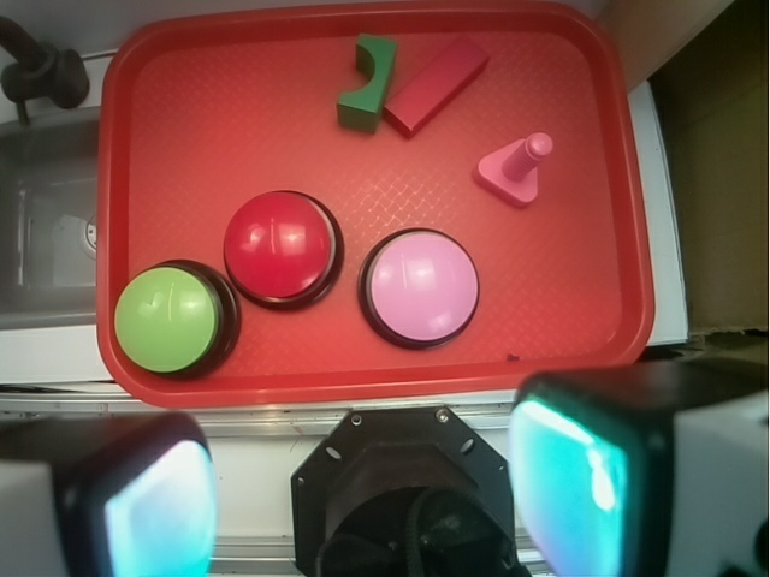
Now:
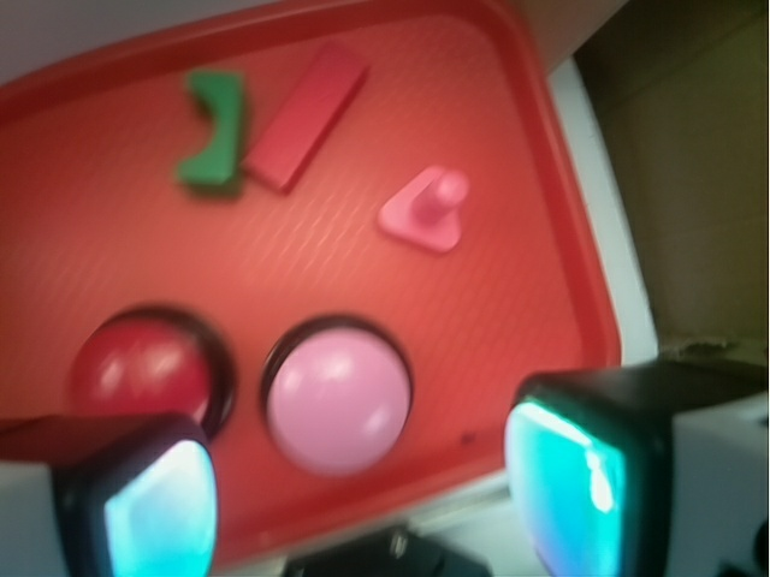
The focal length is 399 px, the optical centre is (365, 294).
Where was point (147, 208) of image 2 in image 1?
[304, 127]
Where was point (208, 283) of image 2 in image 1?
[337, 189]
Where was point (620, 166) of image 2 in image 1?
[676, 176]
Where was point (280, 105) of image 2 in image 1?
[418, 73]
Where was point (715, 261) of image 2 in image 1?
[744, 258]
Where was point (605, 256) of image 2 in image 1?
[653, 245]
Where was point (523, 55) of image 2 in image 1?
[610, 72]
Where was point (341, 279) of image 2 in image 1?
[436, 209]
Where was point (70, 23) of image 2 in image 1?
out of view
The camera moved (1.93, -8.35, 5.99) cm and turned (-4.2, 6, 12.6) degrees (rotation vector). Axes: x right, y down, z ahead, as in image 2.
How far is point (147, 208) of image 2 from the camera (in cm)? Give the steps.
In image 1: (304, 127)
Lens distortion: small
With the camera's turn undone = (304, 127) rotated by (4.2, -6, -12.6) degrees = (217, 110)
Shift in y = 110 - 208 = -98 px
Pixels from centre = 110 - 294 = -184 px
Depth = (focal length * move down - pixels from centre * move ahead) / shift = (399 * (-8.35) - (-184) * 5.99) / (-98) = (-3331.65 - (-1102.16)) / (-98) = -2229.49 / (-98) = 22.7 cm
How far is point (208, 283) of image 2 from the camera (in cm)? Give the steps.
In image 1: (337, 189)
Lens distortion: small
With the camera's turn undone = (337, 189) rotated by (4.2, -6, -12.6) degrees = (267, 169)
Shift in y = 169 - 283 = -114 px
Pixels from centre = 169 - 294 = -125 px
Depth = (focal length * move down - pixels from centre * move ahead) / shift = (399 * (-8.35) - (-125) * 5.99) / (-114) = (-3331.65 - (-748.75)) / (-114) = -2582.9 / (-114) = 22.7 cm
